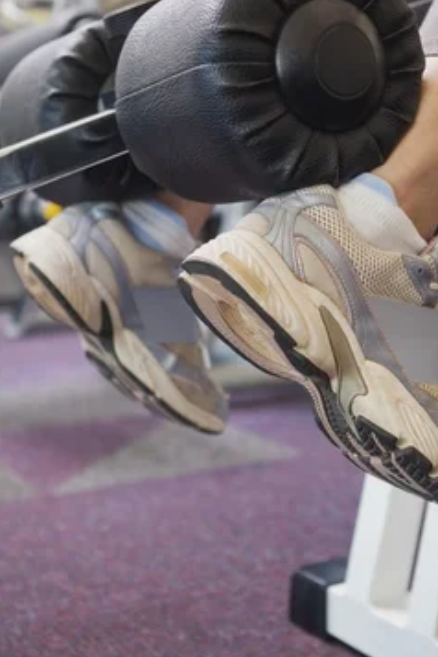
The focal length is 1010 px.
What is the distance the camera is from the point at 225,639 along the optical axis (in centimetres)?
93

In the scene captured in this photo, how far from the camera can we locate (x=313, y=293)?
1.84 feet

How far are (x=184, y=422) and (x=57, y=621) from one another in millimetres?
300

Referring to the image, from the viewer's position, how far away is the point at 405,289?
60 centimetres

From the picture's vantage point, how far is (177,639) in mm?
931

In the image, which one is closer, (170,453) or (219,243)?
(219,243)

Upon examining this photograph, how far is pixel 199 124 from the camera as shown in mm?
583

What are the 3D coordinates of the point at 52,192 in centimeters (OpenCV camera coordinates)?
(-13, -11, 79)

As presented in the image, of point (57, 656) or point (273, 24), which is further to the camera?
point (57, 656)

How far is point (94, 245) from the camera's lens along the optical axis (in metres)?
0.78

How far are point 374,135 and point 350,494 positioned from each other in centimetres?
84

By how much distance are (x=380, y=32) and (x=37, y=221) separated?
99cm

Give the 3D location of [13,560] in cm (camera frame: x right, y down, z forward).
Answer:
(-23, 26, 114)

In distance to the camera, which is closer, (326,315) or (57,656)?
(326,315)

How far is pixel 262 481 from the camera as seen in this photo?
1.44 meters

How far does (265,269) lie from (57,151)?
0.24 m

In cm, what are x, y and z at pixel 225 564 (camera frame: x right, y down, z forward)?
(1, 26, 112)

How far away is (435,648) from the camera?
0.80m

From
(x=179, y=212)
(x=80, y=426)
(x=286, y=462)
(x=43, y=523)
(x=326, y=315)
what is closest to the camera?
(x=326, y=315)

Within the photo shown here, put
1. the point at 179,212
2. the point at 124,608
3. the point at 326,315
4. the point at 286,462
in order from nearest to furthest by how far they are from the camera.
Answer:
1. the point at 326,315
2. the point at 179,212
3. the point at 124,608
4. the point at 286,462

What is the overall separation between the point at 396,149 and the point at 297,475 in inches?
36.1

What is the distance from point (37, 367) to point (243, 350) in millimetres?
1888

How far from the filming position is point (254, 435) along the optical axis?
1.72 m
